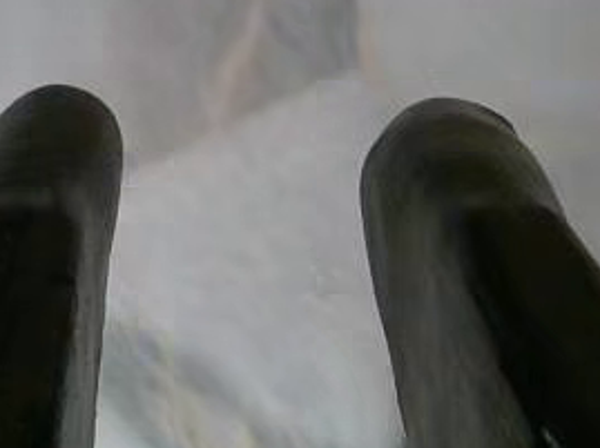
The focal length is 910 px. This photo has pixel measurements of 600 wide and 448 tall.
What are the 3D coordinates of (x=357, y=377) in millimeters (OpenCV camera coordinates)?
(37, 103, 645)

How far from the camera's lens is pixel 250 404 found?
0.65 m

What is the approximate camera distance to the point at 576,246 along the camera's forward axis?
0.08 meters

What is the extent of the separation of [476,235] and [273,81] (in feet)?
1.87

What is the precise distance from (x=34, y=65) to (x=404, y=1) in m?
0.27

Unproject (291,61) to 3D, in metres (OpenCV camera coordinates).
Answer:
(-0.007, -0.114, 0.634)

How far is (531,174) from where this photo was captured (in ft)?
0.28

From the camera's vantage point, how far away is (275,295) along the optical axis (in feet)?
2.11

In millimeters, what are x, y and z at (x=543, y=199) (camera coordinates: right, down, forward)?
(21, -2, 82)

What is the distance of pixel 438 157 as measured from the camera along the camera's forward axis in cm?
9.1

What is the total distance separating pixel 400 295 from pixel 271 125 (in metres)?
0.55

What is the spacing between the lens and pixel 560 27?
0.63m

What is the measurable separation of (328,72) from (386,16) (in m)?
0.06

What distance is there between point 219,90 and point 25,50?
0.485ft

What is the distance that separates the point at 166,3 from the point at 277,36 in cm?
8.4

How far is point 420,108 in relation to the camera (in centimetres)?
10.2

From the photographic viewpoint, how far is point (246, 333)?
0.65 m

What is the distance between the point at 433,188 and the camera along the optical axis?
0.287ft
